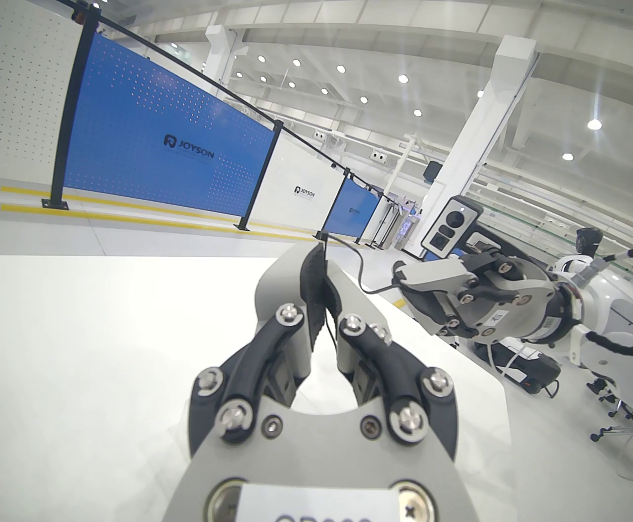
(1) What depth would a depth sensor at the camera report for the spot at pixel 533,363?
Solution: 2.20 m
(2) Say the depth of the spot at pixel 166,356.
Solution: 0.24 m
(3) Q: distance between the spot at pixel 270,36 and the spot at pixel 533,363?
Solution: 7.22 m
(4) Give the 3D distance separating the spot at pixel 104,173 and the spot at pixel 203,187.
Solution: 0.69 m
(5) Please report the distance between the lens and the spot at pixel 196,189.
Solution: 2.02 m
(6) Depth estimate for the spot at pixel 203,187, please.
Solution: 2.05 m
